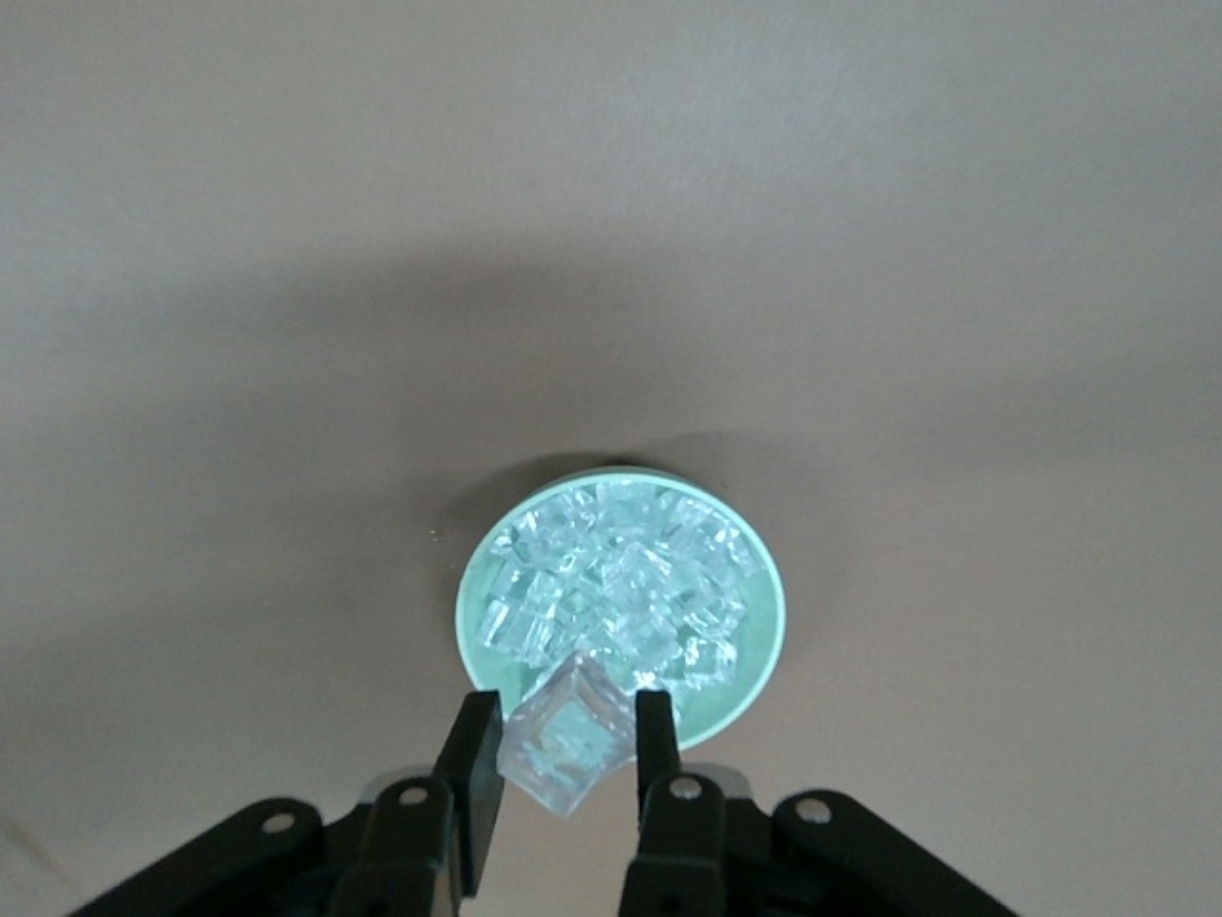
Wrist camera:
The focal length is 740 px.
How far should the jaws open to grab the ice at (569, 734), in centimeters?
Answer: 3.1 cm, roughly.
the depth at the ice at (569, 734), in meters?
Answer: 0.165 m, roughly.
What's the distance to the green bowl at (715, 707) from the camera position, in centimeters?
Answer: 32.1 cm from the camera.
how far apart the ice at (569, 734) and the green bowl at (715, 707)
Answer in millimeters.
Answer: 170 mm
